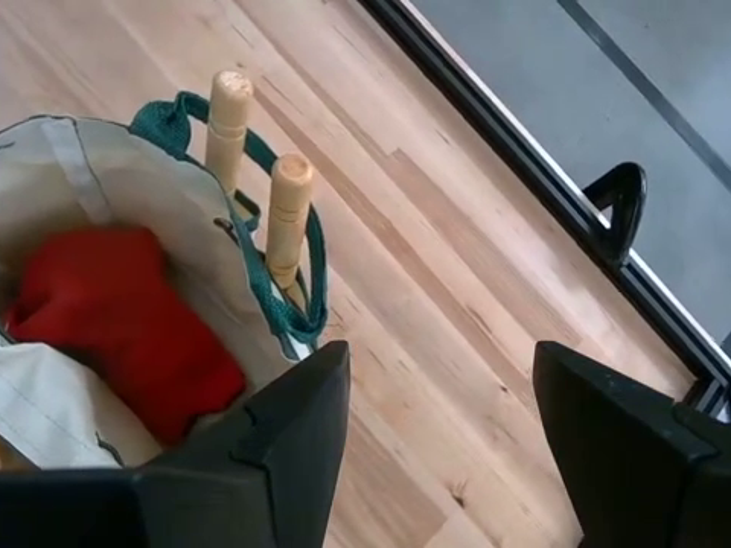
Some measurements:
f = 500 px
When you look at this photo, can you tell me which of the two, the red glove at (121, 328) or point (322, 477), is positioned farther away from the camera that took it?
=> The red glove at (121, 328).
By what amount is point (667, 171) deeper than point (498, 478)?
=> 47.9 inches.
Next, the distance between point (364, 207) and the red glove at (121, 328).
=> 7.9 inches.
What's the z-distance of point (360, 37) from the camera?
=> 17.5 inches.
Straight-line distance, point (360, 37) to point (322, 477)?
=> 17.3 inches.
